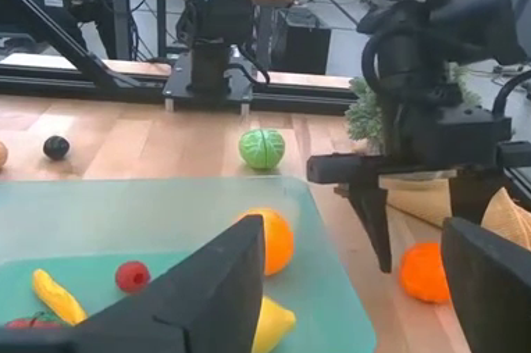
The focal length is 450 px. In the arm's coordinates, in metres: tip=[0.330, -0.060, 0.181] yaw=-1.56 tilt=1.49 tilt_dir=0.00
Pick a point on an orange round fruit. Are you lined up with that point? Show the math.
Orange round fruit: pixel (423, 275)
Where the gripper would land, going straight down: below the picture
Offset right in the picture ≈ 0.105 m
Offset up in the picture ≈ 0.195 m
Picture right, in the arm's axes = (cos(yaw), sin(yaw)) = (cos(-1.56), sin(-1.56)) = (0.011, -1.000)
Picture up, in the arm's axes = (-sin(yaw), cos(yaw)) = (1.000, 0.011)
Move = offset right * picture right + offset up * picture up = 0.105 * (0.011, -1.000) + 0.195 * (1.000, 0.011) = (0.196, -0.103) m
Target = tip + move = (0.330, -0.060) + (0.196, -0.103) = (0.526, -0.163) m
Distance to move = sqrt(0.196^2 + (-0.103)^2) = 0.221 m
Lined up (within 0.02 m)? 0.221 >= 0.02, so no
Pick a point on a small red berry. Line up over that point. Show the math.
Small red berry: pixel (132, 274)
Where the gripper would land, going straight down: below the picture
Offset right in the picture ≈ -0.117 m
Offset up in the picture ≈ 0.175 m
Picture right, in the arm's axes = (cos(yaw), sin(yaw)) = (cos(-1.56), sin(-1.56)) = (0.011, -1.000)
Picture up, in the arm's axes = (-sin(yaw), cos(yaw)) = (1.000, 0.011)
Move = offset right * picture right + offset up * picture up = -0.117 * (0.011, -1.000) + 0.175 * (1.000, 0.011) = (0.174, 0.119) m
Target = tip + move = (0.330, -0.060) + (0.174, 0.119) = (0.504, 0.059) m
Distance to move = sqrt(0.174^2 + 0.119^2) = 0.211 m
Lined up to begin with (within 0.02 m)? 0.211 >= 0.02, so no
